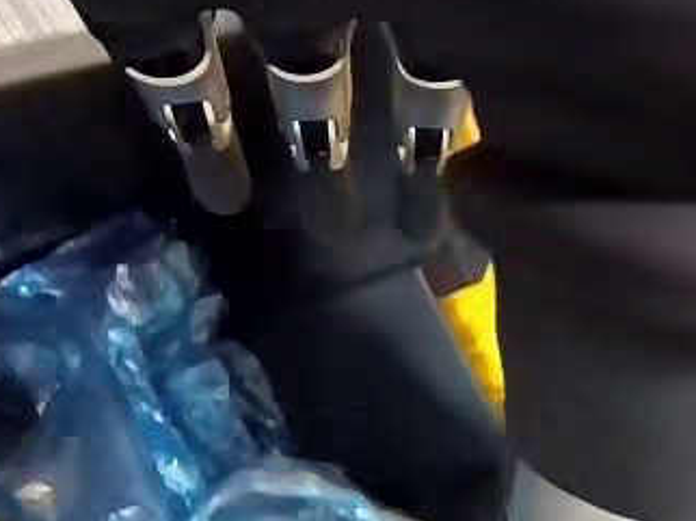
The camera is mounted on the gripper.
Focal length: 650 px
Question: I'd like the distance from the camera to pixel column 694, row 370. Give it in m. No need to be exact.
Answer: 0.07

Question: Find the distance between pixel column 688, row 394 and the camera. Give it in m. No need to be exact.
Answer: 0.08

Question: More than 0.05 m between the camera and pixel column 571, row 290?
Answer: yep

Question: Length of the straight line joining pixel column 625, row 331 and pixel column 545, row 20? Give it in m. No need to be exact.
Answer: 0.04

Question: How far off is pixel column 584, row 18 from whoever took this picture? Give it in m. No need to be exact.
Answer: 0.06

Question: Tell me the distance from the camera to pixel column 625, row 331. Give it in m. No need to be exact.
Answer: 0.08

